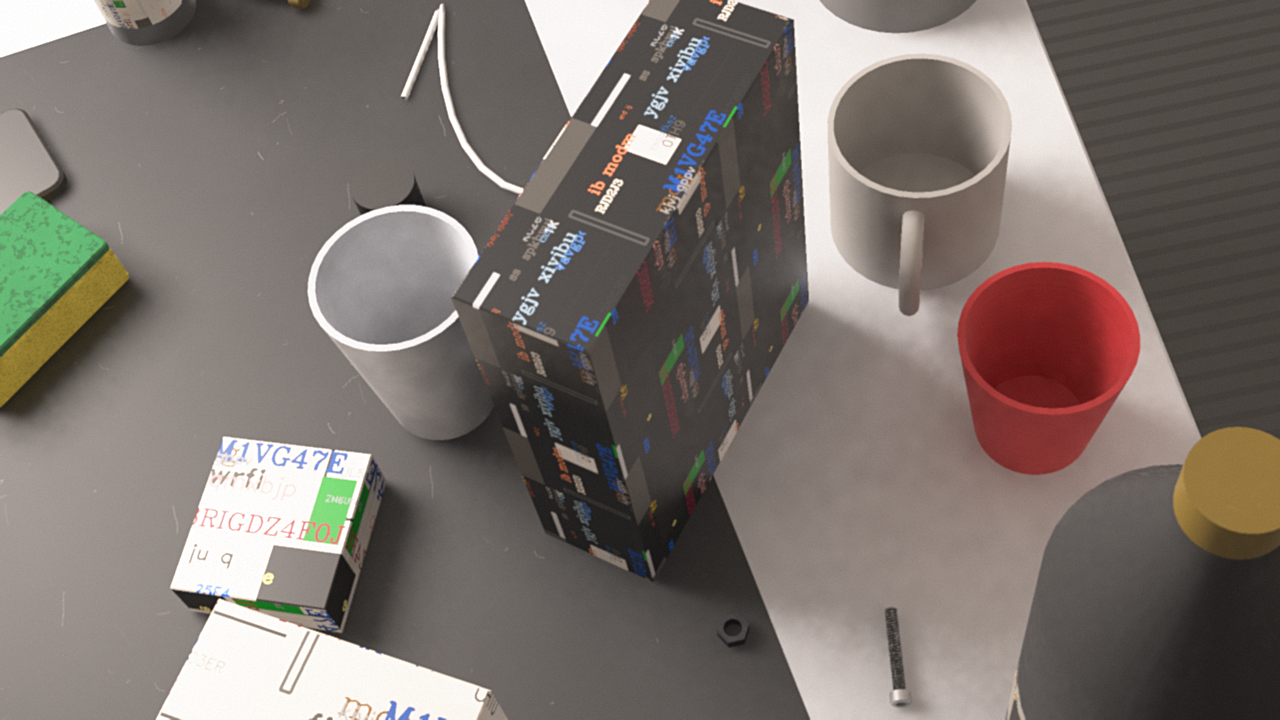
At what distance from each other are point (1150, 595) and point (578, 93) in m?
0.54

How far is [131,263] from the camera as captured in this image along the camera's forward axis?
0.89m

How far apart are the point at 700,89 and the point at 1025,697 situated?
256 mm

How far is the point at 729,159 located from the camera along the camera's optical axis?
63.6cm

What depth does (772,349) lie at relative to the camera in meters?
0.79

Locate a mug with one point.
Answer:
[916,150]

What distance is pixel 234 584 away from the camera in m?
0.75

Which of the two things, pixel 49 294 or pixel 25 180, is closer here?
pixel 49 294

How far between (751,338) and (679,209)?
158mm

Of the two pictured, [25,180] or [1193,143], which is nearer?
[25,180]

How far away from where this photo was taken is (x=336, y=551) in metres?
0.75

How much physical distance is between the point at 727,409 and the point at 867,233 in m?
0.11

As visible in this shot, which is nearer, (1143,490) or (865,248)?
(1143,490)

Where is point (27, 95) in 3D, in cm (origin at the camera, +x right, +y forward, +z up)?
(-35.8, 95.7, 15.4)

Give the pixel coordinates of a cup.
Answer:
(1044, 362)

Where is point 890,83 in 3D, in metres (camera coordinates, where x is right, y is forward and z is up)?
(0.123, 0.807, 0.136)

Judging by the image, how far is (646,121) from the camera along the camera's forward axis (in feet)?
2.06

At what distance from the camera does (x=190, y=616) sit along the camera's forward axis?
77.4cm

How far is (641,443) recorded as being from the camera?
0.67 metres
